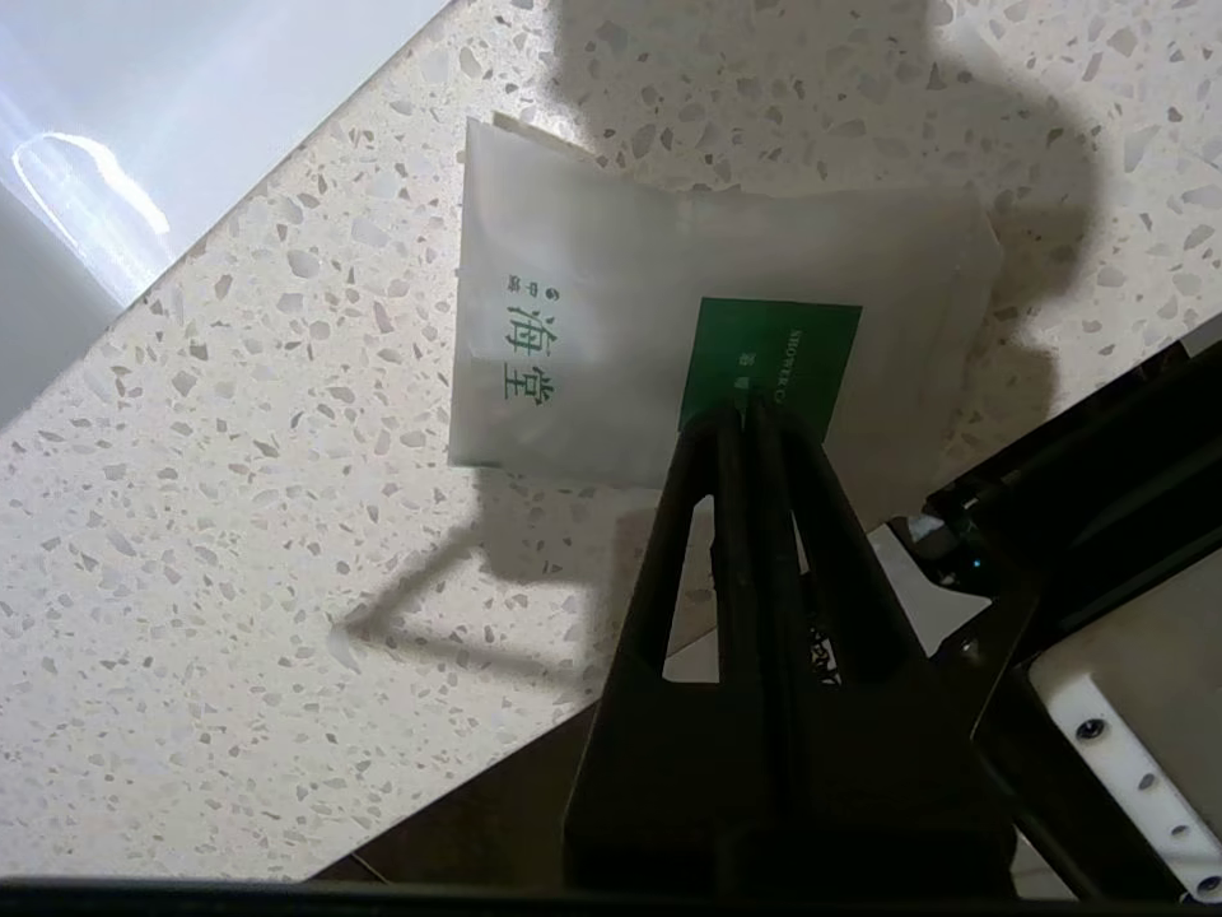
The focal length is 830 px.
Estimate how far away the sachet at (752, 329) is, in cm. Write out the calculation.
Physical size ≈ 9.4 cm
Endpoints: (457, 288), (966, 360)
Size in pixels = √((966 - 457)² + (360 - 288)²) = 514 px
Distance = focal length × physical size / size in pixels = 830 × 9.4 / 514 = 15.2 cm
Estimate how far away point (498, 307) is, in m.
0.140
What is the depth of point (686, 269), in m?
0.136
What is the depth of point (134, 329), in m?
0.163
